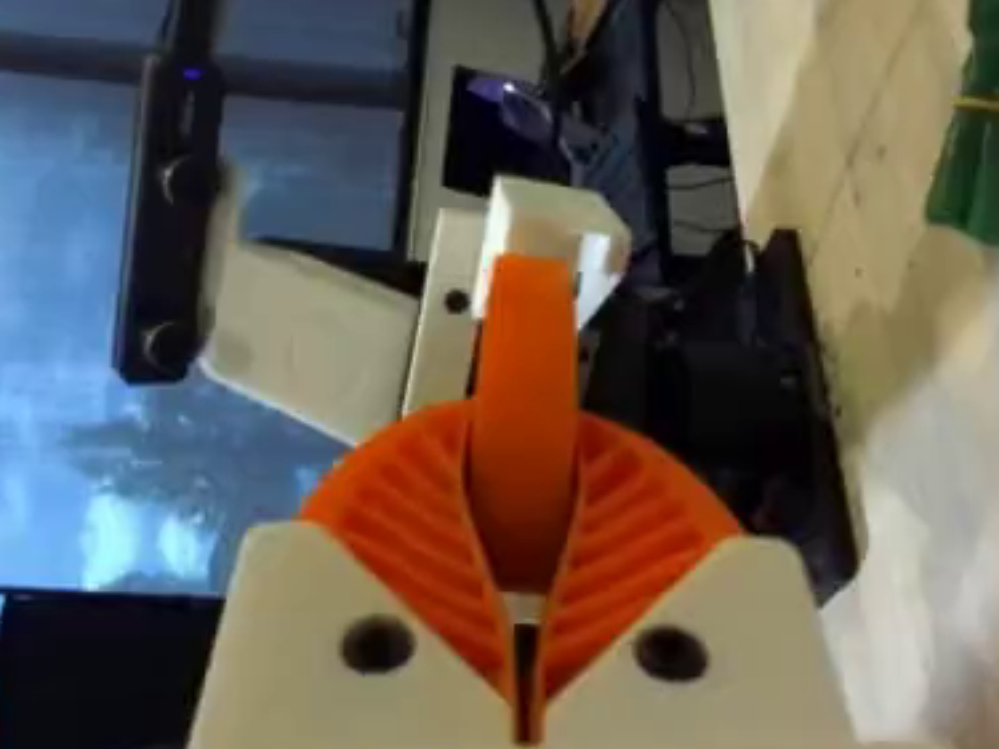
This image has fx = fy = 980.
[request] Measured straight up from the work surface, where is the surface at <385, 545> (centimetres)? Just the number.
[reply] 20.2
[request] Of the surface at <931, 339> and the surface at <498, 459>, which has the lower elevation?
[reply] surface at <931, 339>
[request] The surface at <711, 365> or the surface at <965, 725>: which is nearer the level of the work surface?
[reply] surface at <965, 725>
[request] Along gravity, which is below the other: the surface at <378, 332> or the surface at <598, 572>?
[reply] surface at <598, 572>
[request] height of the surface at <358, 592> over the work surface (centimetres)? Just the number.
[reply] 20.4
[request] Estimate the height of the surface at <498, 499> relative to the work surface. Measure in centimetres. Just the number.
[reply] 18.9
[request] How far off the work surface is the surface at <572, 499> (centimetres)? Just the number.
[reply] 18.1
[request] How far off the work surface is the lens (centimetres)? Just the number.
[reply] 20.2
